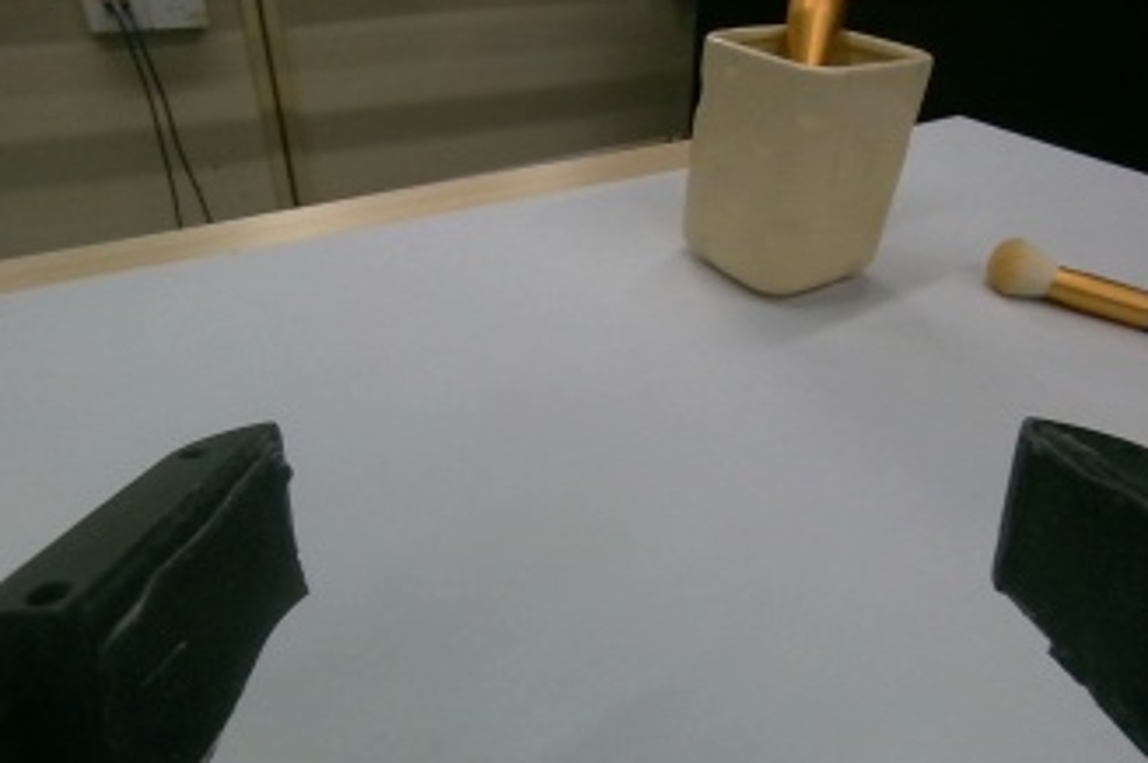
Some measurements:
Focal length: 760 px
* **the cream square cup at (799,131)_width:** 9.8 cm.
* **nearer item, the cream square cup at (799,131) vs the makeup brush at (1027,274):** The cream square cup.
